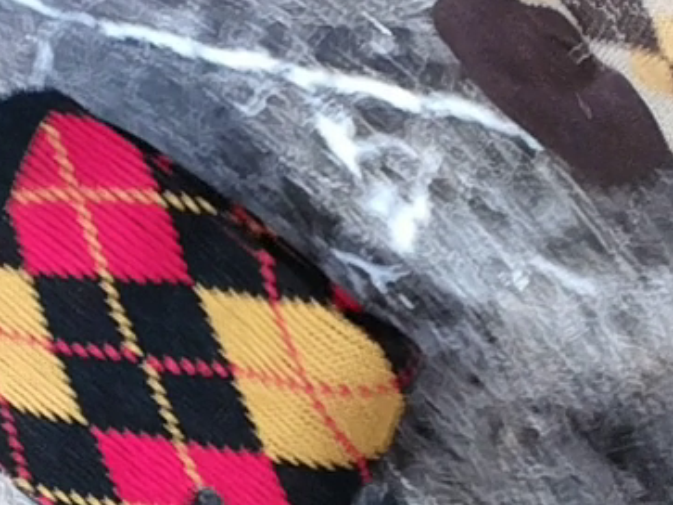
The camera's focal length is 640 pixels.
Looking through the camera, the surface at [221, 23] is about 0.180 m away.
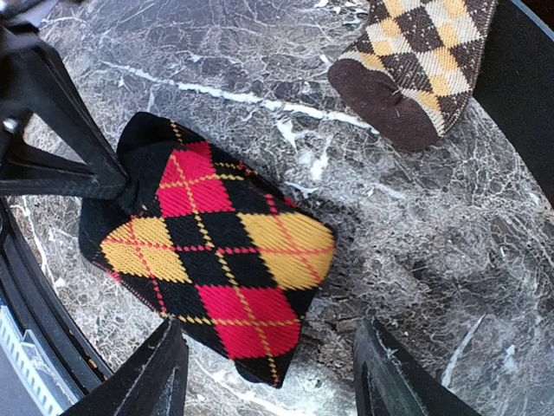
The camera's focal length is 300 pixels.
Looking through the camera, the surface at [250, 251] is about 0.128 m away.
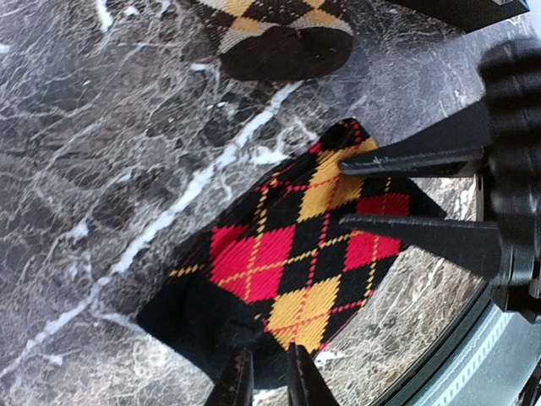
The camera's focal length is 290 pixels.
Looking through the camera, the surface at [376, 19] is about 0.164 m away.
